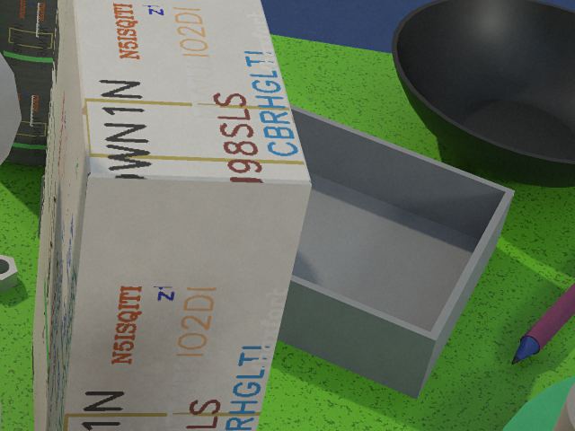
Between the point at (76, 142) and the point at (357, 211), the nearer to the camera turns out to be the point at (76, 142).
Between the point at (535, 166) and the point at (143, 211), the nearer to the camera turns out to be the point at (143, 211).
Between the point at (421, 0) and the point at (343, 390), the nearer to the camera turns out to be the point at (343, 390).
The distance between the lens and the point at (529, 162) is 70.2cm.
Measured in 3D, the distance from the point at (357, 211) to the point at (76, 142) is 33.1cm.
